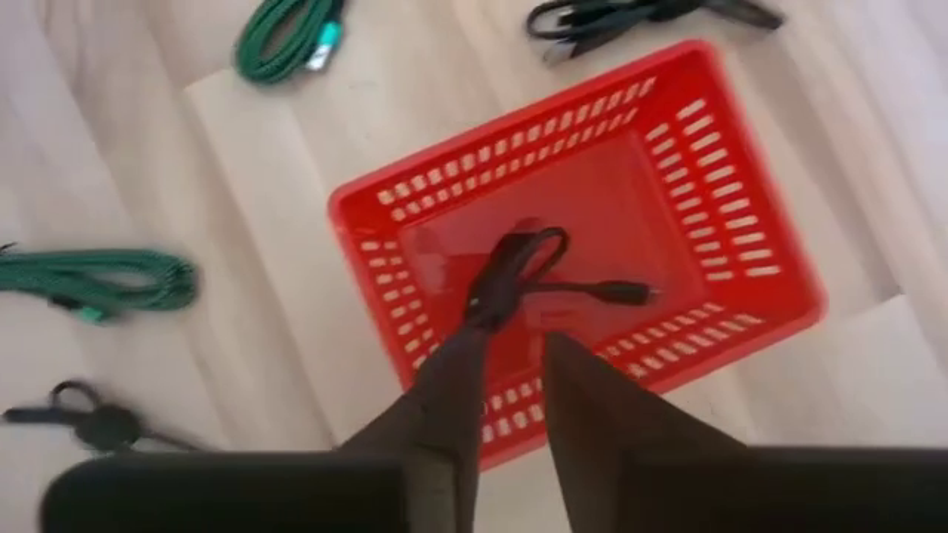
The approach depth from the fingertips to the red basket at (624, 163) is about 5.3 inches.
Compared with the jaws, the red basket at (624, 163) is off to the right.
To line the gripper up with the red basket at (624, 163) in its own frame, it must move 0.9 inches up.
